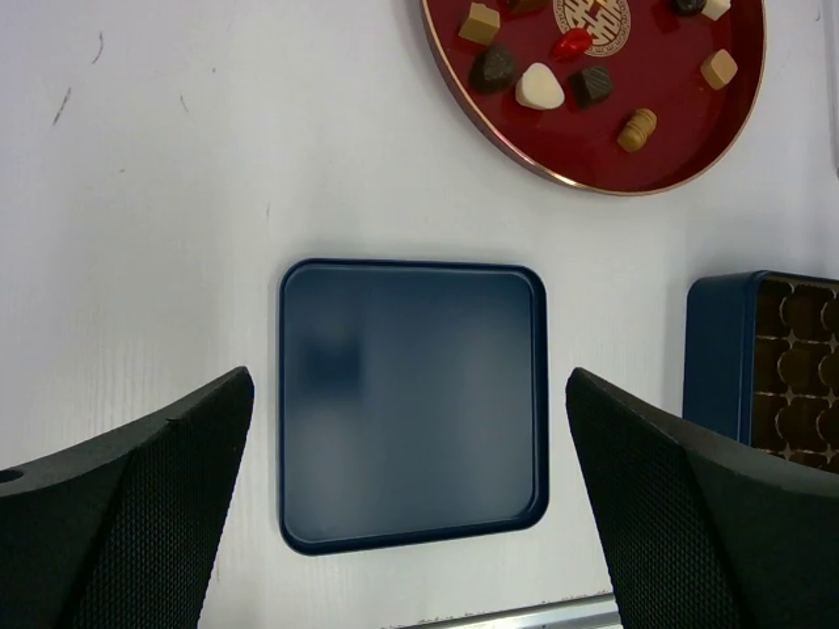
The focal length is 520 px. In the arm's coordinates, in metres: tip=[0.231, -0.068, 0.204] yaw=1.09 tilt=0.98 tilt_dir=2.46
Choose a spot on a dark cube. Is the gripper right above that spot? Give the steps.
Dark cube: at (593, 85)
Where the gripper would land: (328, 367)
Gap right in the picture ≈ 0.187 m
Gap up in the picture ≈ 0.206 m
Picture right, in the arm's axes = (cos(yaw), sin(yaw)) = (cos(1.09), sin(1.09)) = (0.462, 0.887)
Picture up, in the arm's axes = (-sin(yaw), cos(yaw)) = (-0.887, 0.462)
Move = gap right × picture right + gap up × picture up = 0.187 × (0.462, 0.887) + 0.206 × (-0.887, 0.462) = (-0.096, 0.261) m
Target = tip + move = (0.231, -0.068) + (-0.096, 0.261) = (0.135, 0.193) m
Length of the move = √((-0.096)² + 0.261²) = 0.278 m
Lined up (within 0.02 m)? 0.278 ≥ 0.02, so no
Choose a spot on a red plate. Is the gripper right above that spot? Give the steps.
Red plate: at (653, 51)
Where the gripper would land: (328, 367)
Gap right in the picture ≈ 0.256 m
Gap up in the picture ≈ 0.254 m
Picture right, in the arm's axes = (cos(yaw), sin(yaw)) = (cos(1.09), sin(1.09)) = (0.462, 0.887)
Picture up, in the arm's axes = (-sin(yaw), cos(yaw)) = (-0.887, 0.462)
Move = gap right × picture right + gap up × picture up = 0.256 × (0.462, 0.887) + 0.254 × (-0.887, 0.462) = (-0.107, 0.344) m
Target = tip + move = (0.231, -0.068) + (-0.107, 0.344) = (0.124, 0.276) m
Length of the move = √((-0.107)² + 0.344²) = 0.360 m
Lined up (within 0.02 m)? 0.360 ≥ 0.02, so no
